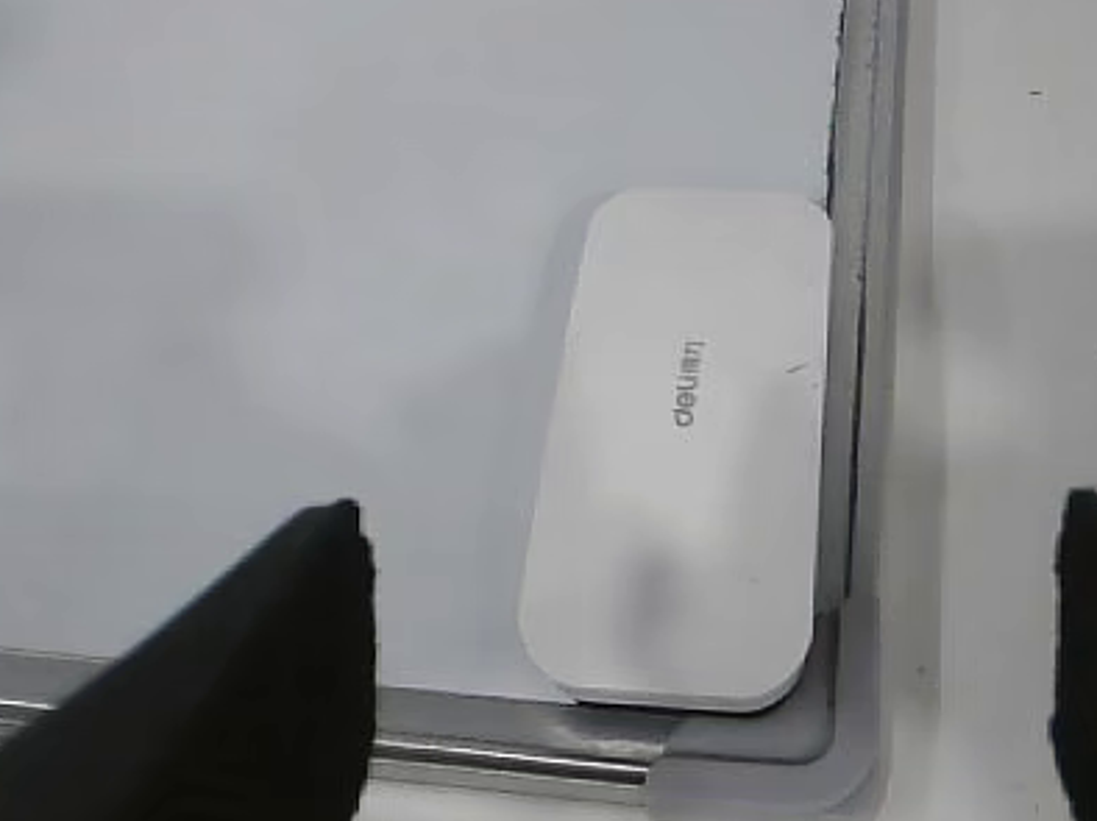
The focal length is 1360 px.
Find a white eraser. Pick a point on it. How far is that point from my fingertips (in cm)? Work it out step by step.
Where the fingertips would meet: pixel (708, 588), depth ≈ 12.1 cm
White eraser: pixel (680, 438), depth ≈ 31.0 cm
Forward = object depth − fingertip depth = 31.0 − 12.1 = 18.9 cm
Right of the fingertips ≈ -0.8 cm
Down from the fingertips ≈ 0.6 cm
Total distance = √(forward² + right² + down²) = √(18.9² + (-0.8)² + 0.6²) = 18.9 cm
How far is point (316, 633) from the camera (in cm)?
10.3
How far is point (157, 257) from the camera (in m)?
0.381
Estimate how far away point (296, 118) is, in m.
0.409
